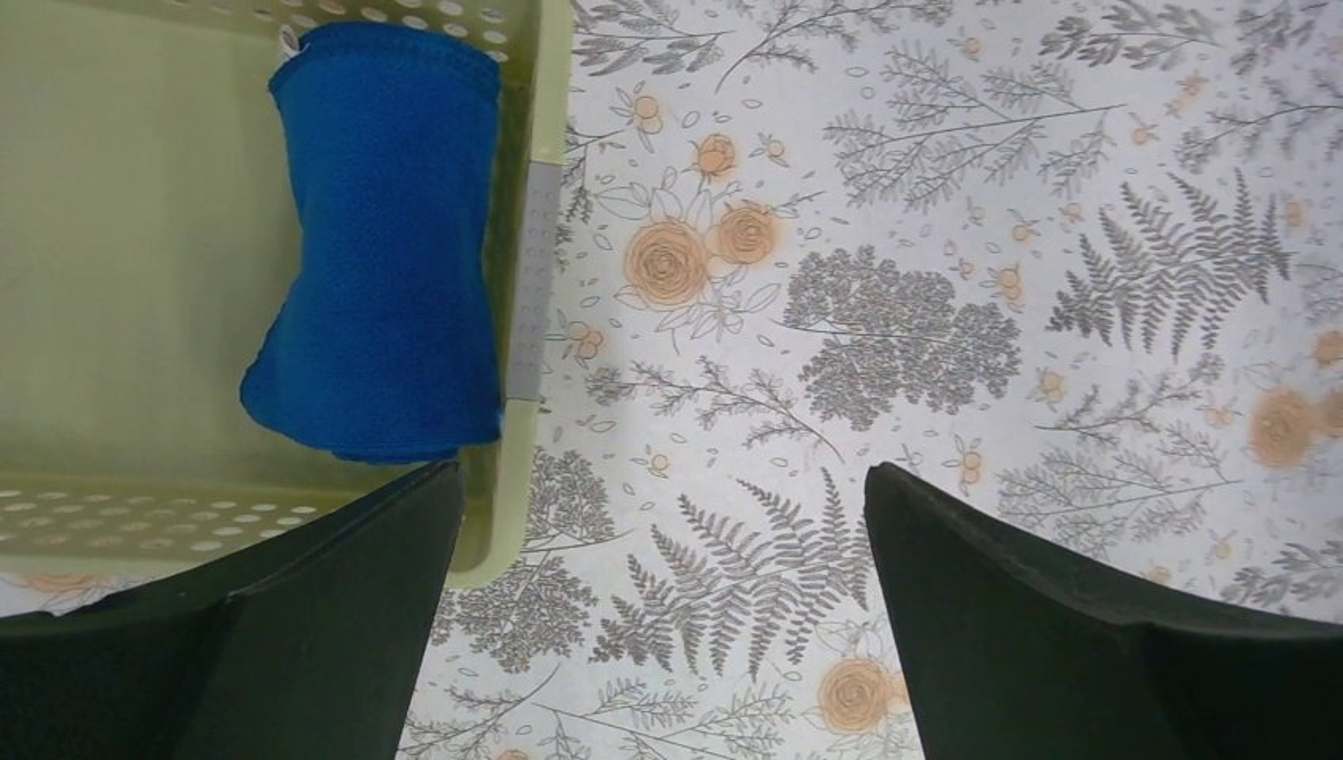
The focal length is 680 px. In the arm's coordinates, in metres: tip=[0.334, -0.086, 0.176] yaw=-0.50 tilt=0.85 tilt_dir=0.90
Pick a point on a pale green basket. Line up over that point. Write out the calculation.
Pale green basket: at (151, 483)
Where the gripper would land: (598, 415)
Gap right in the image ≈ -0.185 m
Gap up in the image ≈ -0.026 m
Image right, in the arm's axes = (cos(yaw), sin(yaw)) = (cos(-0.50), sin(-0.50)) = (0.878, -0.479)
Image up, in the arm's axes = (-sin(yaw), cos(yaw)) = (0.479, 0.878)
Move = gap right × image right + gap up × image up = -0.185 × (0.878, -0.479) + (-0.026) × (0.479, 0.878) = (-0.175, 0.066) m
Goal = tip + move = (0.334, -0.086) + (-0.175, 0.066) = (0.159, -0.020) m
Distance to move = √((-0.175)² + 0.066²) = 0.187 m
Already lined up (within 0.02 m)? 0.187 ≥ 0.02, so no
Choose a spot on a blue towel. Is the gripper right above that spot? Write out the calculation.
Blue towel: at (371, 380)
Where the gripper would land: (598, 415)
Gap right in the image ≈ -0.084 m
Gap up in the image ≈ 0.019 m
Image right, in the arm's axes = (cos(yaw), sin(yaw)) = (cos(-0.50), sin(-0.50)) = (0.878, -0.479)
Image up, in the arm's axes = (-sin(yaw), cos(yaw)) = (0.479, 0.878)
Move = gap right × image right + gap up × image up = -0.084 × (0.878, -0.479) + 0.019 × (0.479, 0.878) = (-0.065, 0.057) m
Goal = tip + move = (0.334, -0.086) + (-0.065, 0.057) = (0.269, -0.029) m
Distance to move = √((-0.065)² + 0.057²) = 0.086 m
Lined up (within 0.02 m)? 0.086 ≥ 0.02, so no
